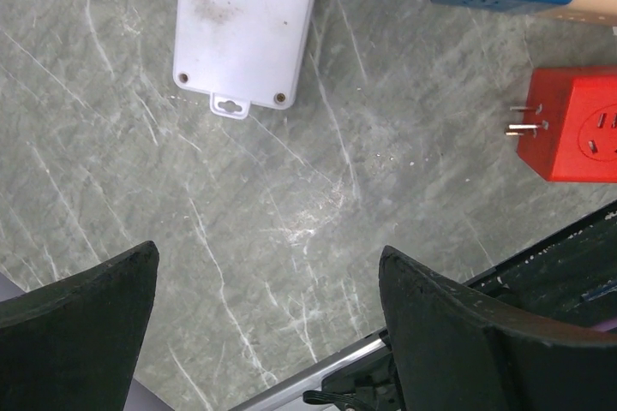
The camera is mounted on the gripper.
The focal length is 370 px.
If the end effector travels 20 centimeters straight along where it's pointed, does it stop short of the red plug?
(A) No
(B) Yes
(A) No
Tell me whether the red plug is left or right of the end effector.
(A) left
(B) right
(B) right
